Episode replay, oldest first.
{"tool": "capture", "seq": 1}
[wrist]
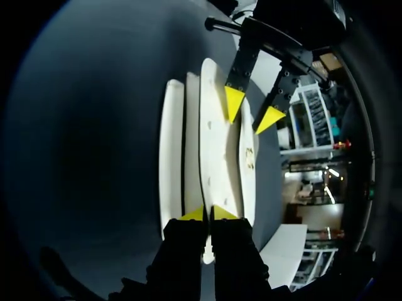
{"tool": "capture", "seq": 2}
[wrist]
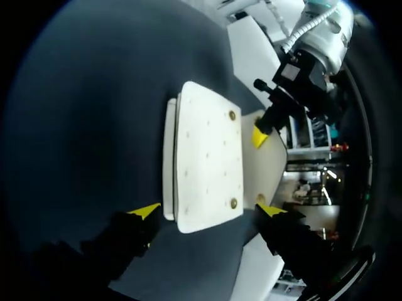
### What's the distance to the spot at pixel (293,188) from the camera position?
330.8 centimetres.

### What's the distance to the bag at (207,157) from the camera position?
17.5 centimetres.

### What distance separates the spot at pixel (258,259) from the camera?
32.6 centimetres.

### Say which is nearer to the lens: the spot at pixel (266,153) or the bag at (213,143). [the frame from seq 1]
The bag at (213,143).

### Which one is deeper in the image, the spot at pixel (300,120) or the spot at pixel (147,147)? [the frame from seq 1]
The spot at pixel (300,120).

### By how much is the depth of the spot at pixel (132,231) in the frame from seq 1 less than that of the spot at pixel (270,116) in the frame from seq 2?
9.1 centimetres.

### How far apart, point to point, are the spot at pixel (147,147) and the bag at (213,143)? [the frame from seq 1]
7.0 centimetres.

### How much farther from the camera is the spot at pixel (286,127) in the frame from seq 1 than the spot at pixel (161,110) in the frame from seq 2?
192.0 centimetres.

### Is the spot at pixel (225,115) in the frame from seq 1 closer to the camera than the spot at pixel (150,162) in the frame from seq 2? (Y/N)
Y.

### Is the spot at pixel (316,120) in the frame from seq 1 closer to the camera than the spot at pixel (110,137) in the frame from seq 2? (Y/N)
N.

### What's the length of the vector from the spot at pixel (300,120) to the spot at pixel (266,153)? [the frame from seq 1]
241.1 centimetres.

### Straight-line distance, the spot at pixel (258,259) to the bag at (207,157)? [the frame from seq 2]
41.5 centimetres.

